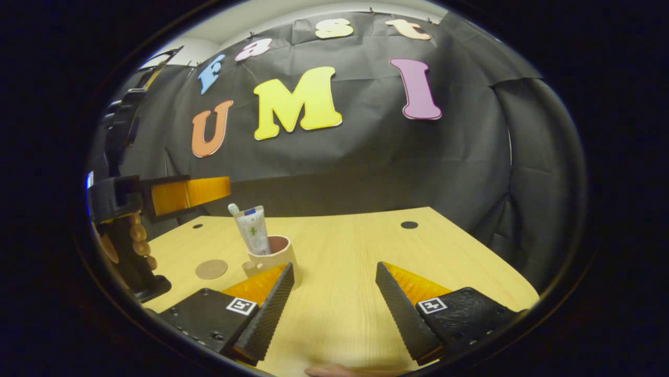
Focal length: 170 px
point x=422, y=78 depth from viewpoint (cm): 41
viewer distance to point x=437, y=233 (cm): 38
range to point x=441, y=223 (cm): 43
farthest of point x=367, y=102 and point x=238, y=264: point x=367, y=102
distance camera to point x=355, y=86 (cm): 48
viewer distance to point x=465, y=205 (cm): 53
